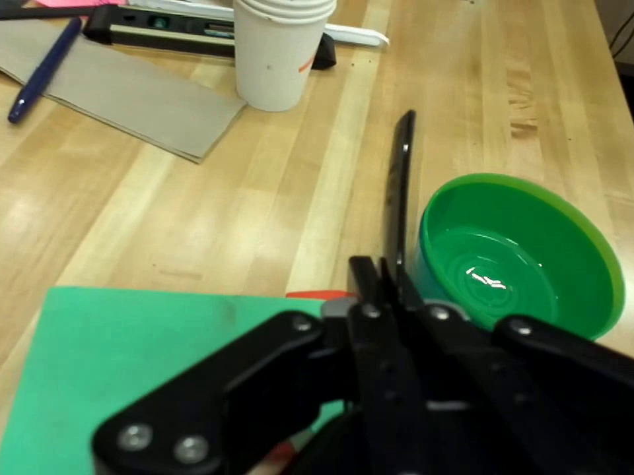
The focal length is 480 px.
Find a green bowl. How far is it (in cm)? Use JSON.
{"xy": [502, 263], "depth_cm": 33.8}
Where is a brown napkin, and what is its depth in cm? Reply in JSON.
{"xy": [131, 98], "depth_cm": 40.4}
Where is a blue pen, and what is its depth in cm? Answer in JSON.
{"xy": [45, 70], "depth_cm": 39.9}
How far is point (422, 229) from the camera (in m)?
0.289
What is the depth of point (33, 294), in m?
0.296
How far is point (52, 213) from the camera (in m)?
0.331
